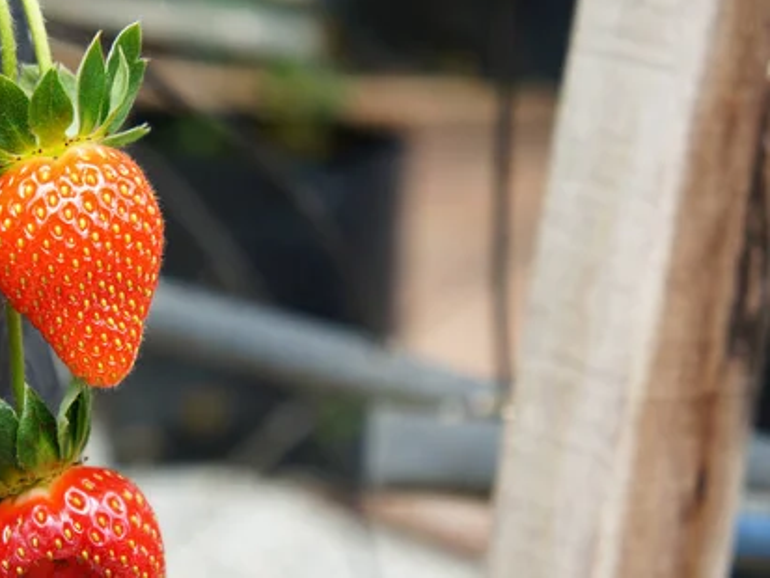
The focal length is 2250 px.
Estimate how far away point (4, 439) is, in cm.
38.8
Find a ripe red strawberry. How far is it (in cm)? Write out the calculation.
Location: (64, 204)
Opposite edges: (45, 73), (97, 386)
Apparent size = √((97 − 45)² + (386 − 73)²) = 317 px
Actual size ≈ 5.5 cm
Distance from the camera = focal length × actual size / apparent size = 2250 × 5.5 / 317 = 39.0 cm
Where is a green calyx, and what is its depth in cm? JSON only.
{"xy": [41, 118], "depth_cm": 38.6}
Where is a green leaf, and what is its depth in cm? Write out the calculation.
Location: (92, 86)
Opposite edges: (90, 131), (96, 34)
Apparent size = √((96 − 90)² + (131 − 34)²) = 97 px
Actual size ≈ 1.7 cm
Distance from the camera = focal length × actual size / apparent size = 2250 × 1.7 / 97 = 39.4 cm
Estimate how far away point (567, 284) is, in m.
0.51
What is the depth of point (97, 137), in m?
0.40
